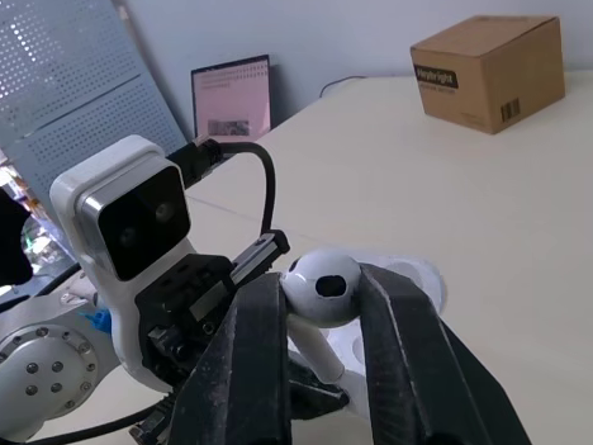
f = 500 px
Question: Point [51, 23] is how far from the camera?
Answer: 124.0 centimetres.

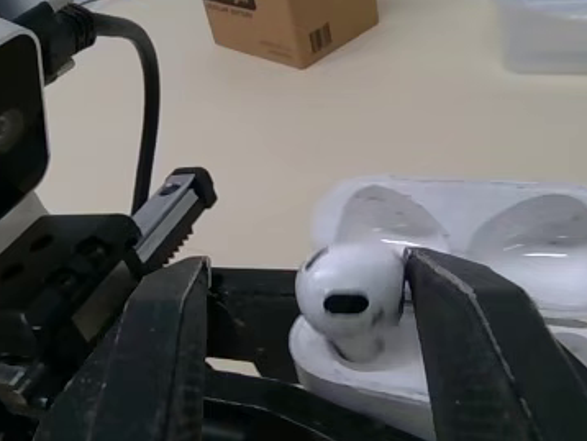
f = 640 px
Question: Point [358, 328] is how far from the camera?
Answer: 10.1 centimetres.

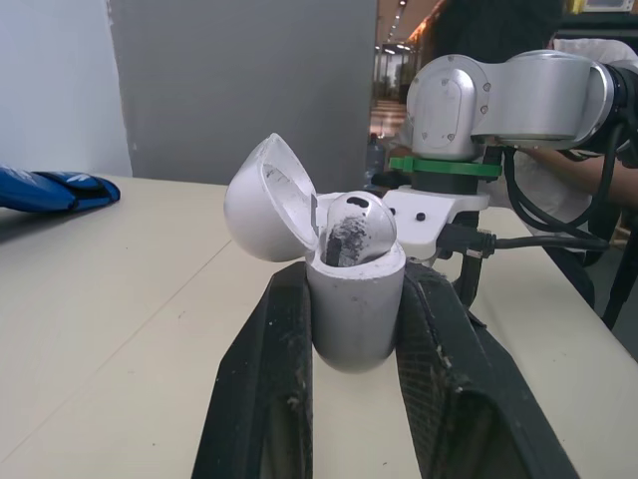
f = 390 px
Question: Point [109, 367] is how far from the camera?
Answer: 26.7 centimetres.

